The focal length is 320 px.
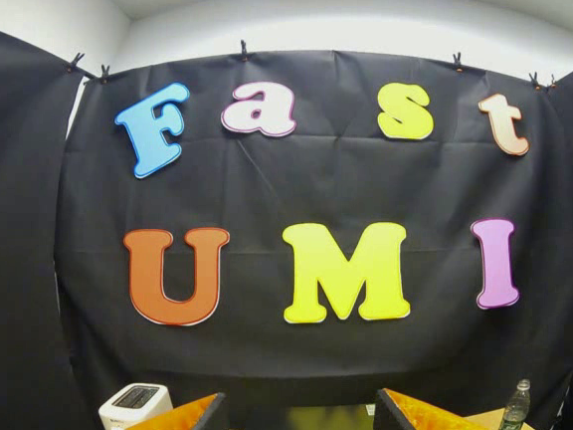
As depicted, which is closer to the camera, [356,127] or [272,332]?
[272,332]

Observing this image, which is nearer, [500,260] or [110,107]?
[500,260]

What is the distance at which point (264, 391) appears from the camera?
688 mm

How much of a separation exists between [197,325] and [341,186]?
22.56 inches

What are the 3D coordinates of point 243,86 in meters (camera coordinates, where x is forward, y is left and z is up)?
(0.945, 0.142, 0.477)

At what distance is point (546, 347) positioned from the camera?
0.65 meters

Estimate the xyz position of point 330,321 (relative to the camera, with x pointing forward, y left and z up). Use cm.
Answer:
(75.5, -11.2, -30.3)

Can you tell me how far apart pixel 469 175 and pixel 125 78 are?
1.23m

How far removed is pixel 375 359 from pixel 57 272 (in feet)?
3.18

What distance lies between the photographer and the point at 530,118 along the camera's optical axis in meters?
0.86

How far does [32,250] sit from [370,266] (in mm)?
948

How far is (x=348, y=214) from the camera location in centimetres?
84.2

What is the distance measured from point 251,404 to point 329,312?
353 millimetres

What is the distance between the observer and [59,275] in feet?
2.52

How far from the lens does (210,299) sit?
2.540ft

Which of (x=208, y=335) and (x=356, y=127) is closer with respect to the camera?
(x=208, y=335)

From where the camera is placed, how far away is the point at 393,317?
0.76m

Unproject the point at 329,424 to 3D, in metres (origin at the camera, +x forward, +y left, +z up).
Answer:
(0.425, -0.070, -0.400)

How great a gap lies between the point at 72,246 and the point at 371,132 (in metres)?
0.97

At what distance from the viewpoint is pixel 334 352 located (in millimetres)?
722

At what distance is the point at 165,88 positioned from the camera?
960mm
